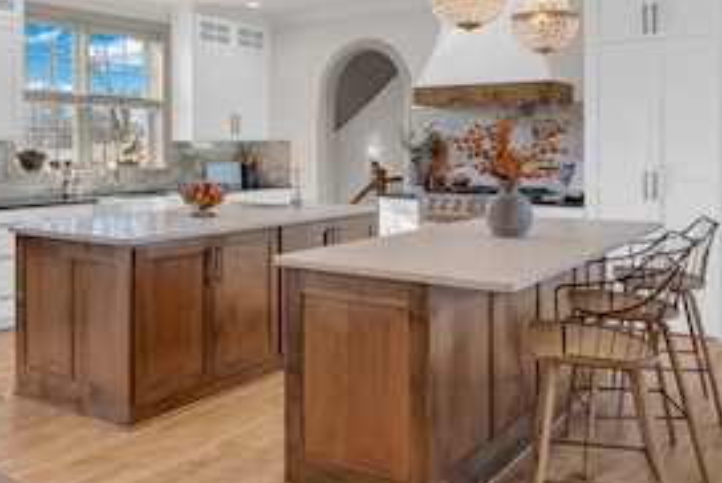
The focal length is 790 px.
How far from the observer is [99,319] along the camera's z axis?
377cm

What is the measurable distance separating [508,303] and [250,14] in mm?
5325

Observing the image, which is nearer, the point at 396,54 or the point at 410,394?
the point at 410,394

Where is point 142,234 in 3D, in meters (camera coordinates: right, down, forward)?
(-1.04, -0.04, 3.66)

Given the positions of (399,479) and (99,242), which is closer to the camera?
(399,479)

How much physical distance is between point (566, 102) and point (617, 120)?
38.5 inches

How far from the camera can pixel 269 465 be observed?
3.37m

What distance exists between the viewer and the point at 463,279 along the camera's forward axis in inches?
100

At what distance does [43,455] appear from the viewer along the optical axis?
3.42m

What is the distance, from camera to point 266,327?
4.52m

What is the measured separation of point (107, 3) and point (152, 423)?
4351mm

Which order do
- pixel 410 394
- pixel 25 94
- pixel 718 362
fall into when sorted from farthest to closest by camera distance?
pixel 25 94 > pixel 718 362 > pixel 410 394

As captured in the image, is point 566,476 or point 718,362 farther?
point 718,362

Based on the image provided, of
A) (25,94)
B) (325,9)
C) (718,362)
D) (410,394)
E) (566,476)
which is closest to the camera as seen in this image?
(410,394)

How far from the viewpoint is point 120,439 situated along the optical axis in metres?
3.61

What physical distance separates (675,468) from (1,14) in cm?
507

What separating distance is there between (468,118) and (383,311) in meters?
4.84

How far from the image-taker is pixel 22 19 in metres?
5.65

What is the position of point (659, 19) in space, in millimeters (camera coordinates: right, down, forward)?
(2059, -1561, 5475)

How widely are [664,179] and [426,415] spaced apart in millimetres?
3515

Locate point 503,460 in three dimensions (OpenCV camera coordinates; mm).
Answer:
(557, 858, 3380)

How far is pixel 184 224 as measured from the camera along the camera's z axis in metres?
4.11

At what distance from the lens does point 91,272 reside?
3.77 meters
